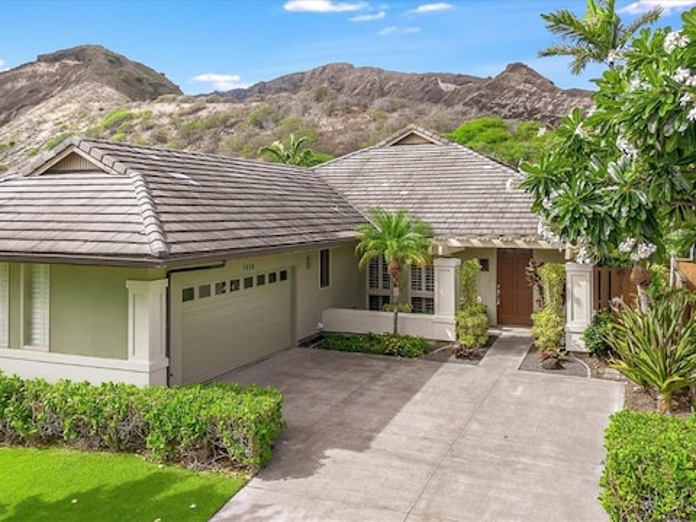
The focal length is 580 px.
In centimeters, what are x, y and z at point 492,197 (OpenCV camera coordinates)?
(462, -202, 1875)

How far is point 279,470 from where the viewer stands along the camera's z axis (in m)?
8.26

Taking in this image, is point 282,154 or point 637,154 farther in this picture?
point 282,154

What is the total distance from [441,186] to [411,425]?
11.8 meters

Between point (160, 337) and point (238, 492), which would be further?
point (160, 337)

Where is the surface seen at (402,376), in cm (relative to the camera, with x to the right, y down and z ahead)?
(123, 261, 1325)

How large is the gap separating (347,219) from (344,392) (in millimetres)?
7879

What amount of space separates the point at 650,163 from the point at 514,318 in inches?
508

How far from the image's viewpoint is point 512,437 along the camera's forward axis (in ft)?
31.2

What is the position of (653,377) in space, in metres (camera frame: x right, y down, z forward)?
(5.51, 2.11, 10.60)

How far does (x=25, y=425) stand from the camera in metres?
8.97

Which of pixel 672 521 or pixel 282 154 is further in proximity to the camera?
pixel 282 154

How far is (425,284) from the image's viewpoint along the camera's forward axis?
18253 mm

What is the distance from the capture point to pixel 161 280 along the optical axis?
33.9 feet

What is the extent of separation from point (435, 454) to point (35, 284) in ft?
26.6

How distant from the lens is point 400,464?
27.6ft

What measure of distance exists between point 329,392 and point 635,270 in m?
7.42

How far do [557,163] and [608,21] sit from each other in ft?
44.9

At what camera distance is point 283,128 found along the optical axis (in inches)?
2589

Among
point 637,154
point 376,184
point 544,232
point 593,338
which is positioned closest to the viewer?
point 637,154

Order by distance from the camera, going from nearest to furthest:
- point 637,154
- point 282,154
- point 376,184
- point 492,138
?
point 637,154 < point 376,184 < point 282,154 < point 492,138

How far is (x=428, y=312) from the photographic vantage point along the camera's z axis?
18.2 metres

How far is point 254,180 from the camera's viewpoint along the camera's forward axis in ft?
57.7
